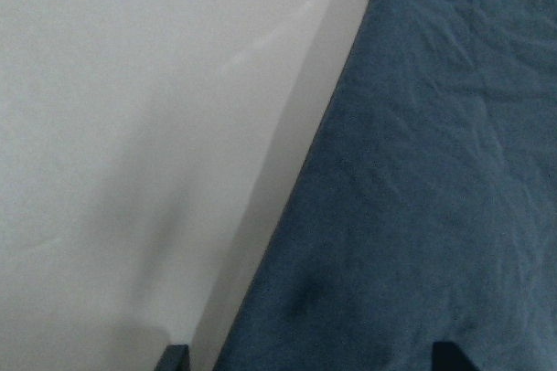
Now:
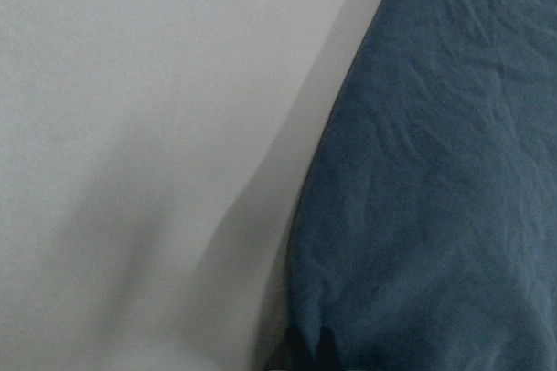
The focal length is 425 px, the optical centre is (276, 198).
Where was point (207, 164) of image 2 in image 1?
[179, 239]
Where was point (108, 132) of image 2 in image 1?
[71, 223]
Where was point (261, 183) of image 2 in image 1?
[238, 248]
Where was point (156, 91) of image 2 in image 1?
[119, 173]
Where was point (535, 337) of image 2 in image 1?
[538, 368]
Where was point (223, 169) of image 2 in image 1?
[197, 241]
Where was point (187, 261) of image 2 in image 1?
[166, 341]
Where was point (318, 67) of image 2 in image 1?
[290, 117]
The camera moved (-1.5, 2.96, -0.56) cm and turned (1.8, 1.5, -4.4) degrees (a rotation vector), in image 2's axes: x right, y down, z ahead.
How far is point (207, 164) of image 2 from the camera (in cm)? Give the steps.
Match in image 1: (179, 239)
Lens distortion: small
With the camera's turn undone = (179, 239) rotated by (-1.8, -1.5, 4.4) degrees = (163, 245)
Disparity in y = 245 - 164 = 81 px
Pixels from centre = 245 - 198 = 47 px
Depth = (focal length * move down - pixels from centre * move ahead) / disparity = (425 * 2.96 - 47 * (-0.56)) / 81 = (1258 - (-26.32)) / 81 = 1284.32 / 81 = 15.9 cm
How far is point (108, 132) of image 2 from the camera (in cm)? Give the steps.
Match in image 1: (71, 223)
Lens distortion: small
With the camera's turn undone = (71, 223) rotated by (-1.8, -1.5, 4.4) degrees = (55, 220)
Disparity in y = 220 - 132 = 88 px
Pixels from centre = 220 - 198 = 22 px
Depth = (focal length * move down - pixels from centre * move ahead) / disparity = (425 * 2.96 - 22 * (-0.56)) / 88 = (1258 - (-12.32)) / 88 = 1270.32 / 88 = 14.4 cm
